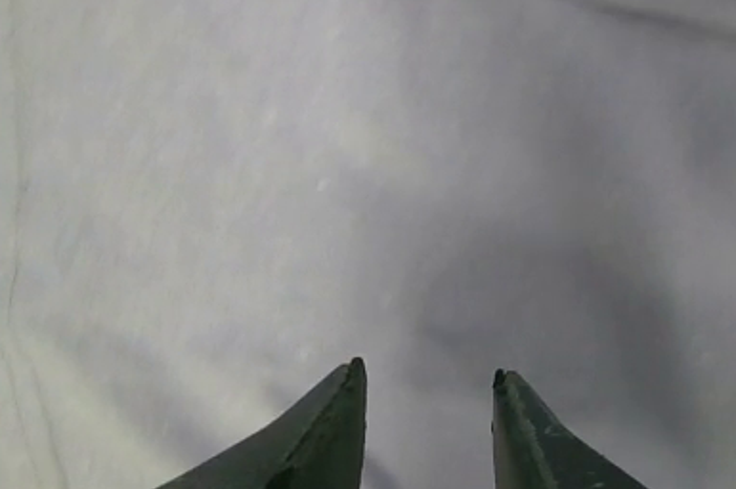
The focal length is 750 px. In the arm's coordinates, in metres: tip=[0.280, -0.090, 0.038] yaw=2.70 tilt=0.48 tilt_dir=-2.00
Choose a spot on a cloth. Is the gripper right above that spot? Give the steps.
Cloth: pixel (679, 127)
Where the gripper would land: (434, 322)
Gap right in the image ≈ 0.051 m
Gap up in the image ≈ 0.047 m
Image right, in the arm's axes = (cos(yaw), sin(yaw)) = (cos(2.70), sin(2.70)) = (-0.904, 0.427)
Image up, in the arm's axes = (-sin(yaw), cos(yaw)) = (-0.427, -0.904)
Move = gap right × image right + gap up × image up = 0.051 × (-0.904, 0.427) + 0.047 × (-0.427, -0.904) = (-0.066, -0.021) m
Target = tip + move = (0.280, -0.090) + (-0.066, -0.021) = (0.214, -0.111) m
Distance to move = √((-0.066)² + (-0.021)²) = 0.069 m
Lined up (within 0.02 m)? 0.069 ≥ 0.02, so no
